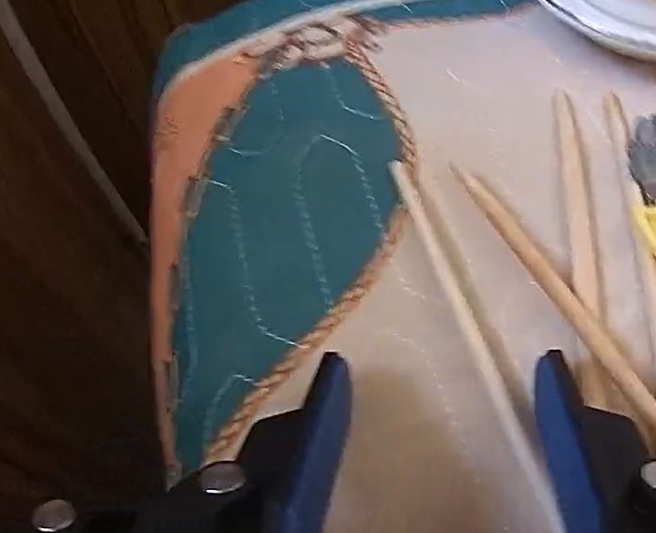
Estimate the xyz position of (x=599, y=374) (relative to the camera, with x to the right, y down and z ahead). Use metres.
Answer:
(0.062, 0.026, 0.122)

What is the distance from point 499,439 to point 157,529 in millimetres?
78

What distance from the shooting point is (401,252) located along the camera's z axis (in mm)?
150

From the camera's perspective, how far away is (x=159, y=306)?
6.54 inches

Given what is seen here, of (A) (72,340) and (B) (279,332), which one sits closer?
(B) (279,332)

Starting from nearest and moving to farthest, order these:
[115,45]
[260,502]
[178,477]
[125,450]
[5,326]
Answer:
[260,502] → [178,477] → [5,326] → [115,45] → [125,450]

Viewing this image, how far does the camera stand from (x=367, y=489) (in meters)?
0.119

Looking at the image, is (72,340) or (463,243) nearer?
(463,243)

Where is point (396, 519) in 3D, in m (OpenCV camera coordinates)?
(0.013, 0.054, 0.115)

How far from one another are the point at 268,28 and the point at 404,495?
0.575 ft

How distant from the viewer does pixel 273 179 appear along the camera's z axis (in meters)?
0.169

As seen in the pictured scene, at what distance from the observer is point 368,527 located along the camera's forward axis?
0.376ft

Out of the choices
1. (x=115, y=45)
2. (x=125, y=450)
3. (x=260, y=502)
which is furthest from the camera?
(x=125, y=450)

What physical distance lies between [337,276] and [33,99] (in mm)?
438

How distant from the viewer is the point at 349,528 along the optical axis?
4.53 inches

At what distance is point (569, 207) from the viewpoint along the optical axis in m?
0.147

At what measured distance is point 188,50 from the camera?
22.8 centimetres

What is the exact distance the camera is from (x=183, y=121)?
0.653 ft

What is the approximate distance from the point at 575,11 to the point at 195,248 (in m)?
0.142

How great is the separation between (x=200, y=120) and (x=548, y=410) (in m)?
0.149

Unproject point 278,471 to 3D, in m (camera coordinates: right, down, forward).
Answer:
(-0.009, 0.032, 0.086)

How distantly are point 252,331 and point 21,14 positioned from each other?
17.03 inches
